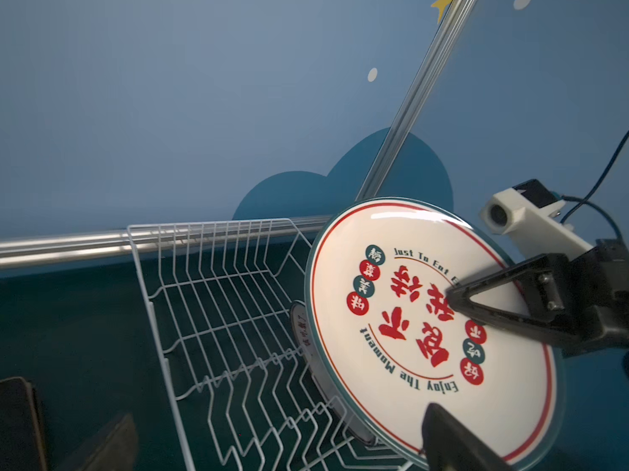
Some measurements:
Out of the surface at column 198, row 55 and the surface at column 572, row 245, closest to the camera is the surface at column 572, row 245.
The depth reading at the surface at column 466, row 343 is 0.233 m.
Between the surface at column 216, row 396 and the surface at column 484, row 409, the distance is 0.327 m.
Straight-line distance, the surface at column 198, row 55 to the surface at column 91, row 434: 0.486 m.
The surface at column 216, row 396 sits 0.378 m from the camera.
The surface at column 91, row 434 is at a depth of 0.287 m.
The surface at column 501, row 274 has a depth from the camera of 0.249 m.
